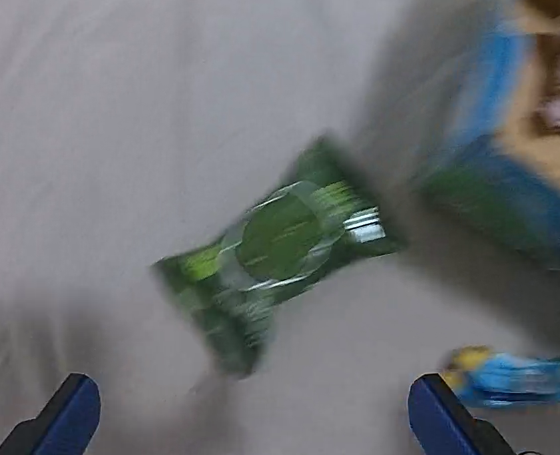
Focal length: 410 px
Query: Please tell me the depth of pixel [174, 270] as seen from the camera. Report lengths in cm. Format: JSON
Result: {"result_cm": 24.3}
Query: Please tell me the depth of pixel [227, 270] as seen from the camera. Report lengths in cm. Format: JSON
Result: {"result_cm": 23.3}
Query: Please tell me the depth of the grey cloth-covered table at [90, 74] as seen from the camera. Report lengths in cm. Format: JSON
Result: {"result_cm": 26.9}
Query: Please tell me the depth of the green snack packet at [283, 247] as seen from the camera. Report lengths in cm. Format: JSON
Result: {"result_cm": 23.0}
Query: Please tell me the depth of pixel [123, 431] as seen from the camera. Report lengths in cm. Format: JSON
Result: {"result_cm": 22.1}
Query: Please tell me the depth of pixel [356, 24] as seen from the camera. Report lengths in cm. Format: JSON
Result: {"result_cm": 28.5}
